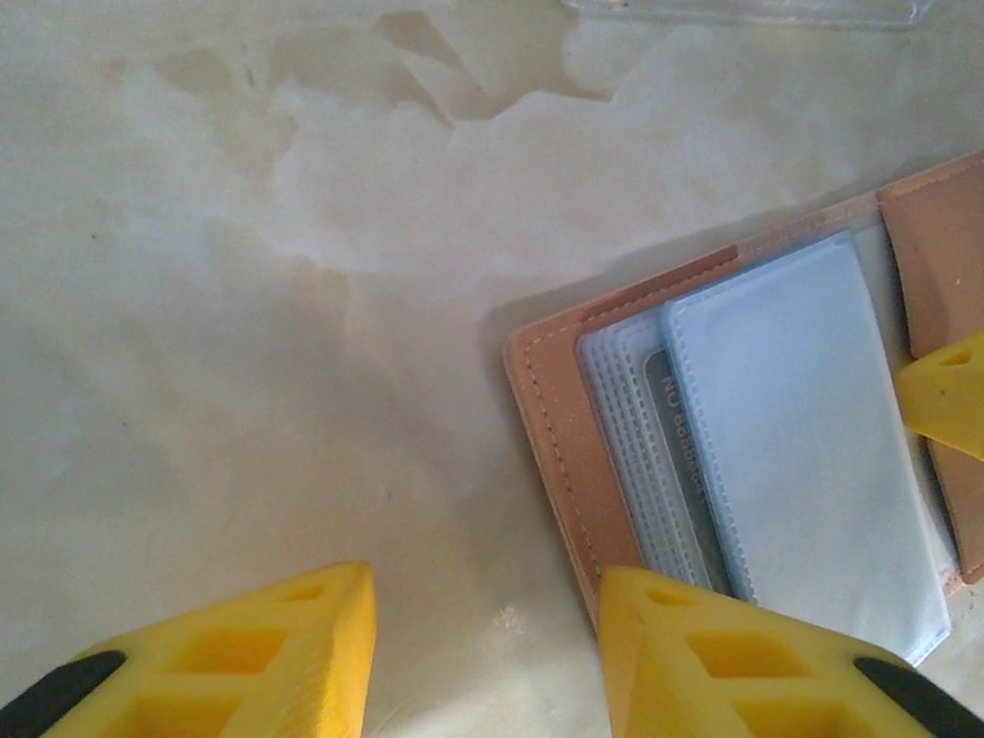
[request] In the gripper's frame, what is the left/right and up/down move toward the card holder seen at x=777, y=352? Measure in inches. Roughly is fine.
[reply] The sideways and vertical offset from the gripper's axis to the card holder seen at x=777, y=352 is 2 inches right and 1 inch up.
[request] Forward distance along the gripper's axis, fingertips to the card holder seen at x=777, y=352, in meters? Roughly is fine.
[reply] Around 0.04 meters to go.
